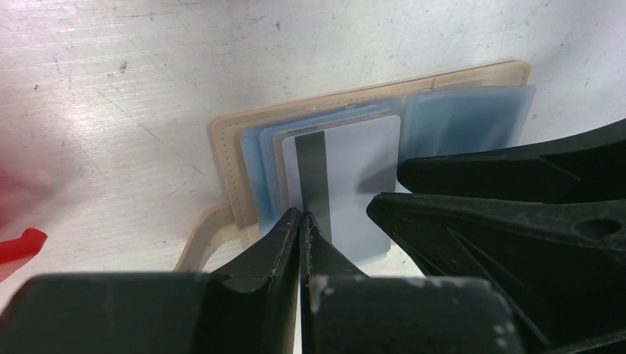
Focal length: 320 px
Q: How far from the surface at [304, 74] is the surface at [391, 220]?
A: 0.072m.
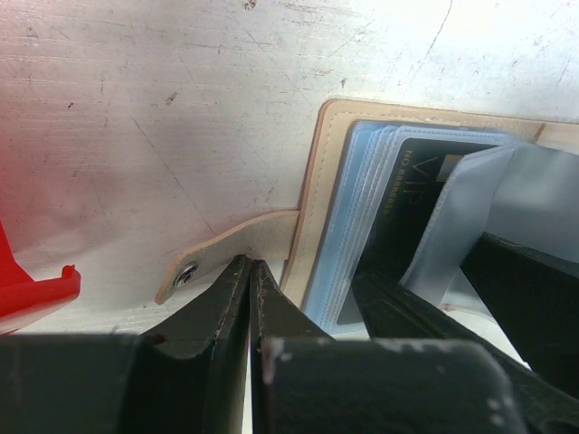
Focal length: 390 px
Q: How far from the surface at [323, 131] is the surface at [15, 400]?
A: 0.119m.
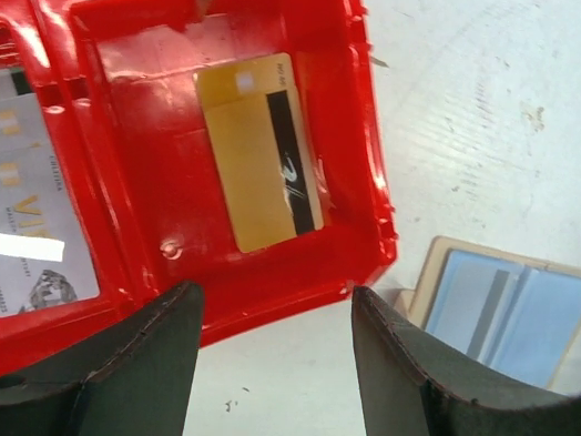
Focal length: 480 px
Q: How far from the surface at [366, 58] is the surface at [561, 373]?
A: 0.343m.
